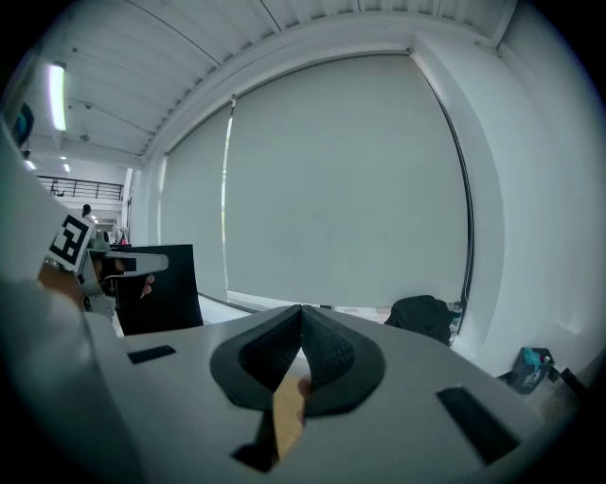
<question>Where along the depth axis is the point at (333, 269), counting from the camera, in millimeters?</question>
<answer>The point at (333, 269) sits about 798 mm away.</answer>
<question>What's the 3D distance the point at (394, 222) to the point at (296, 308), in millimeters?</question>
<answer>It comes to 768 mm.</answer>
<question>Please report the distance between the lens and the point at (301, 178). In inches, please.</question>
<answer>The camera is 33.0 in from the point at (301, 178).</answer>
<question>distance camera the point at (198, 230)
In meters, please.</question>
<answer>About 1.222 m.</answer>
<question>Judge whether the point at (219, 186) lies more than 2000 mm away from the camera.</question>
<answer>No</answer>
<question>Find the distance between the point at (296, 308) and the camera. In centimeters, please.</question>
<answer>About 9.9 cm from the camera.</answer>
